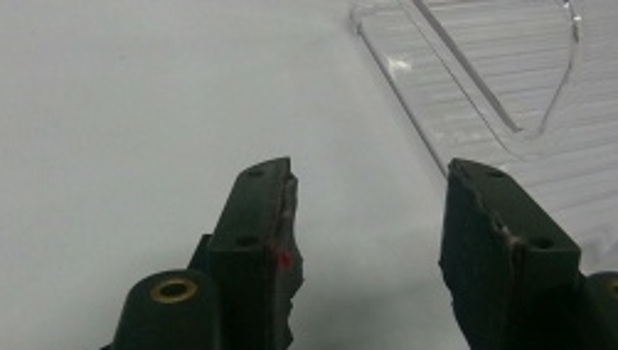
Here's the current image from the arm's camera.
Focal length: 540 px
Estimate how far the point at (80, 77) lies from the point at (188, 45) in the physical scene. -> 4 centimeters.
Estimate how far the point at (530, 324) lies from the point at (23, 348) in the physical scene. -> 12 centimeters.
Estimate how far the point at (190, 186) lies from the point at (43, 168) in the physical scene. -> 5 centimeters.
Is the point at (80, 77) in front of the point at (530, 324), as seen from the camera? (Y/N) -> N.
In this image, is the point at (188, 45) over 10 centimeters away from the camera? (Y/N) -> Y.
